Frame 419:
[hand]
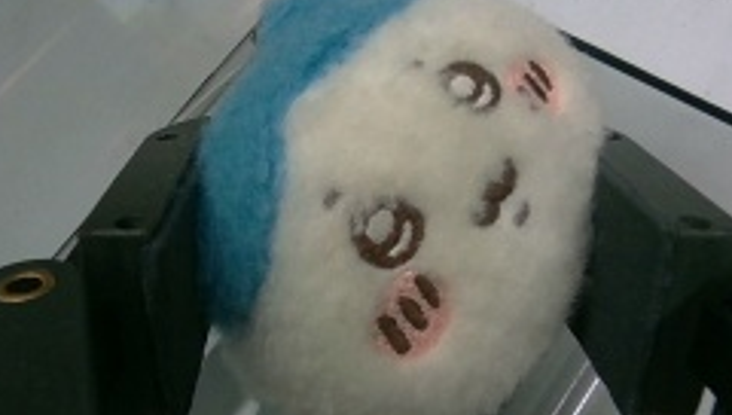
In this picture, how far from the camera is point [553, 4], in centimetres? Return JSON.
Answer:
{"estimate_cm": 17.4}
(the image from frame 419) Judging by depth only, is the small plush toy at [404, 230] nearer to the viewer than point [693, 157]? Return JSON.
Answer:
{"estimate": true}
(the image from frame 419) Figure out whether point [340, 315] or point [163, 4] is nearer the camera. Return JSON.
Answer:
{"estimate": "point [340, 315]"}
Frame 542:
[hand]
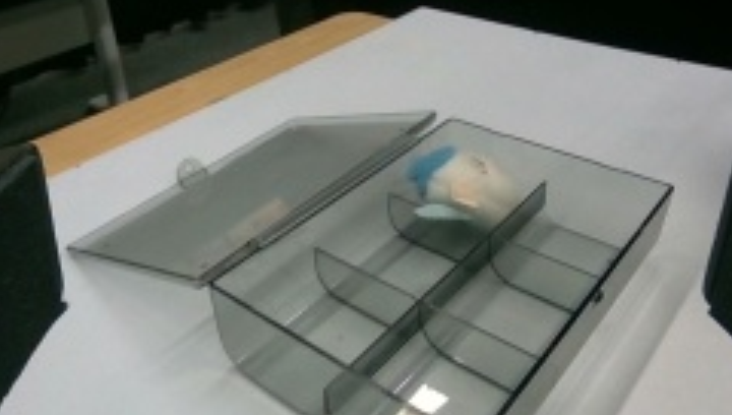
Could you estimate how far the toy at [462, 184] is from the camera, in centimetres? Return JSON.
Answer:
{"estimate_cm": 32.4}
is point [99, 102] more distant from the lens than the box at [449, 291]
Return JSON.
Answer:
{"estimate": true}
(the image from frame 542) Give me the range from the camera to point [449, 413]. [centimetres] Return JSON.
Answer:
{"estimate_cm": 26.4}
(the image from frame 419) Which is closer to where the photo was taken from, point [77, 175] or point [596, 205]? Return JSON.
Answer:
{"estimate": "point [596, 205]"}
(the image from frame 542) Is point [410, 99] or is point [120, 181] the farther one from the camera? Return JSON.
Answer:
{"estimate": "point [410, 99]"}
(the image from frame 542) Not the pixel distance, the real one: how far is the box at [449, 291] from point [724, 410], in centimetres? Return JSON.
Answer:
{"estimate_cm": 11.8}
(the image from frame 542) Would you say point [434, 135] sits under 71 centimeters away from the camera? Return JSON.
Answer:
{"estimate": true}
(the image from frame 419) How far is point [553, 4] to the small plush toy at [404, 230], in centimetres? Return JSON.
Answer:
{"estimate_cm": 12.6}
